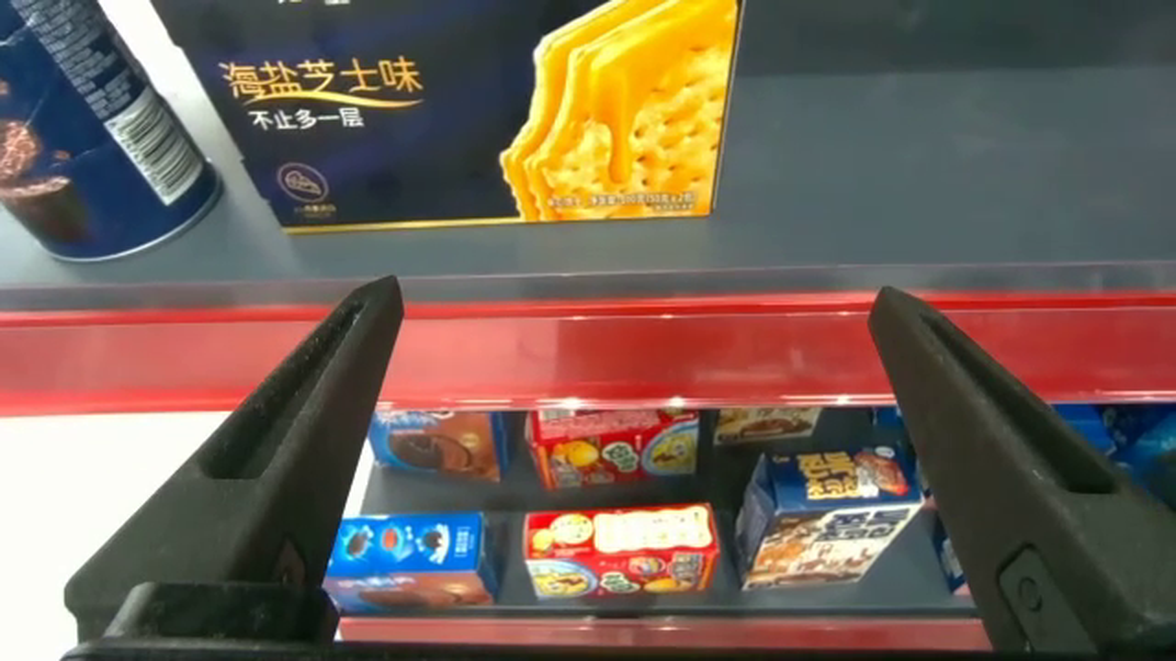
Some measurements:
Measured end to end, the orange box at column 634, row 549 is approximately 0.146 m.
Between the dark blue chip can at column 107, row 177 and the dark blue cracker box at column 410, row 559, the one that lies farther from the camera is the dark blue cracker box.
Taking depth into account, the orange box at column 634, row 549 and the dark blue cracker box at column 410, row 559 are 0.169 m apart.
